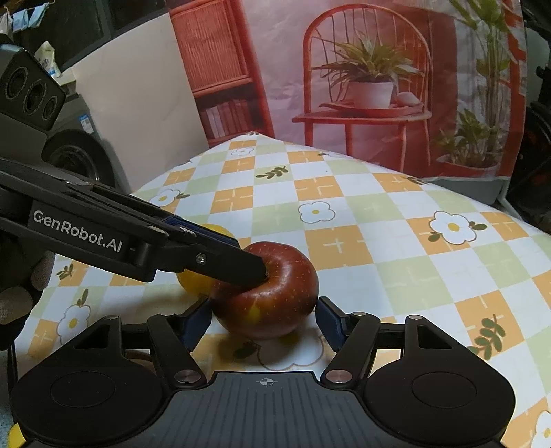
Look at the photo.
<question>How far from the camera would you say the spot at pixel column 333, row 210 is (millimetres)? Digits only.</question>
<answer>276</answer>
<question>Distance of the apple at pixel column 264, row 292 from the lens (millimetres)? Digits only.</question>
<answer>124</answer>
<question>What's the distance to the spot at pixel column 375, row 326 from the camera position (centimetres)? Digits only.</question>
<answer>8.6</answer>
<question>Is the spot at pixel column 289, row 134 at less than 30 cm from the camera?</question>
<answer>Nope.</answer>
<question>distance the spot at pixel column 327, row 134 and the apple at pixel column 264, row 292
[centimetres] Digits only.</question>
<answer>73.0</answer>
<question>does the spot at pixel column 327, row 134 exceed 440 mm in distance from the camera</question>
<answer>Yep.</answer>
